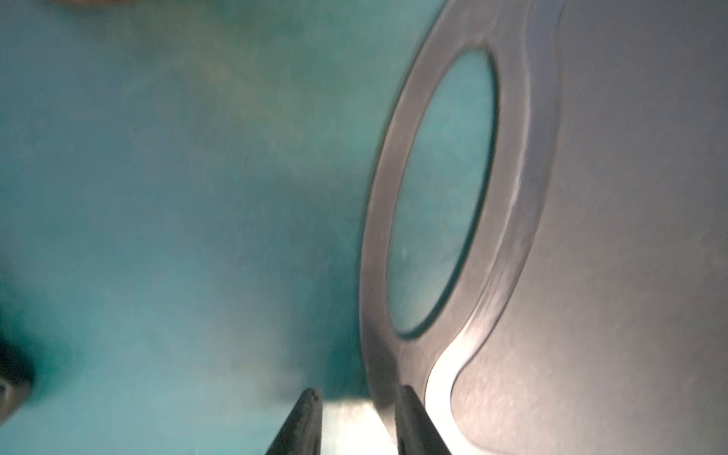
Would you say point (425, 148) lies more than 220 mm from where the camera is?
no
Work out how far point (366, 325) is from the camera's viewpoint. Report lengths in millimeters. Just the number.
101
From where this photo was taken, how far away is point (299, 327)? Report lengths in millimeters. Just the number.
103
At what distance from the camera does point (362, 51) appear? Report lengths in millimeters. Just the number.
90
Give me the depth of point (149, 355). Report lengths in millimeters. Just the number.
108
